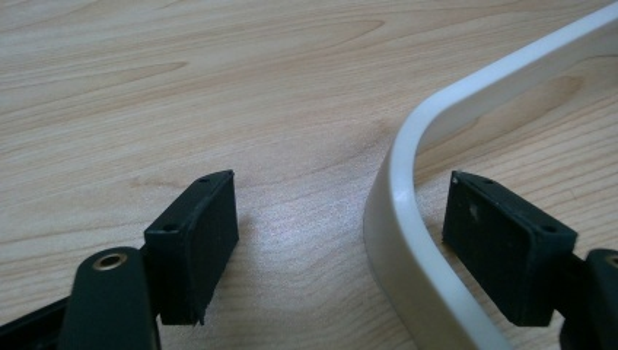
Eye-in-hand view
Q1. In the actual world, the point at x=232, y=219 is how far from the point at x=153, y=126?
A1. roughly 64 millimetres

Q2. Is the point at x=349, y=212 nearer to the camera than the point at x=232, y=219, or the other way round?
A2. the point at x=232, y=219

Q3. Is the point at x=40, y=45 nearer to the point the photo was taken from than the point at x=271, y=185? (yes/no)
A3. no

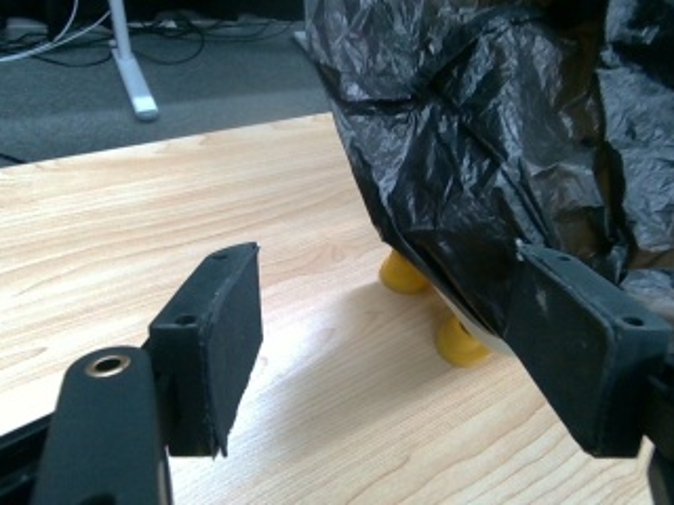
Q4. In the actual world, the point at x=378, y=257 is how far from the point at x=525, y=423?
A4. roughly 157 millimetres

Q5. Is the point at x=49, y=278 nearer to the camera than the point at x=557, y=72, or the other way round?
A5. the point at x=557, y=72

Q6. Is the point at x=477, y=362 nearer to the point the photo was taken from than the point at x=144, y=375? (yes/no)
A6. no

